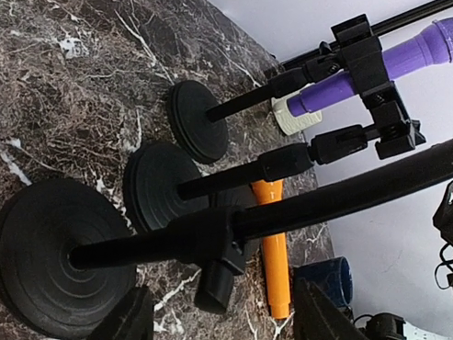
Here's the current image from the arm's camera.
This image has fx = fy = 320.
In a depth map from this camera where larger values mean farther, would the purple microphone @ (446, 39) have a larger value than the orange microphone @ (267, 191)?
No.
Which way do you tap the purple microphone @ (446, 39), left or right in this view, to close the gap between it and the orange microphone @ (267, 191)?
Left.
